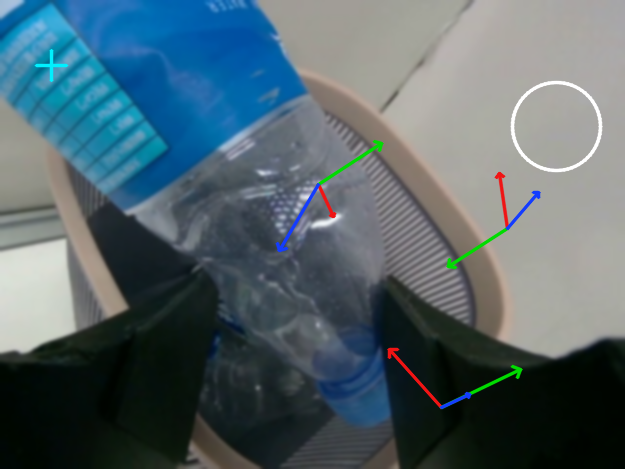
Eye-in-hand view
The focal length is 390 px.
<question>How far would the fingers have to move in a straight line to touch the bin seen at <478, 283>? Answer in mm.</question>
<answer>approximately 179 mm</answer>
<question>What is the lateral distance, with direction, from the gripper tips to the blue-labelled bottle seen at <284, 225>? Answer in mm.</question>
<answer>left 2 mm</answer>
